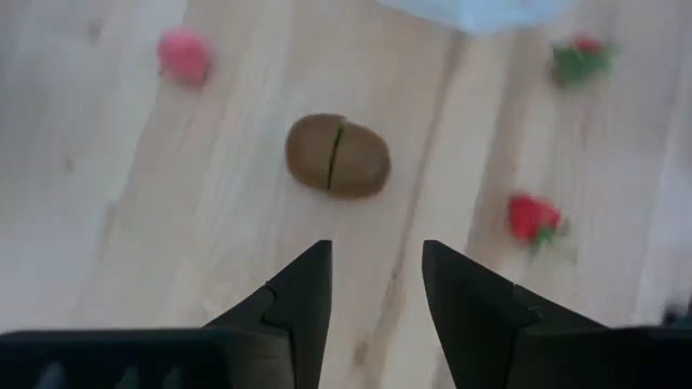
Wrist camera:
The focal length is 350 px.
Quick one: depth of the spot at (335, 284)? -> approximately 23.8 cm
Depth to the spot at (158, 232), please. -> approximately 22.8 cm
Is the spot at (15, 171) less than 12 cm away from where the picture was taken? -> nope
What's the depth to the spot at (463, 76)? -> approximately 25.8 cm
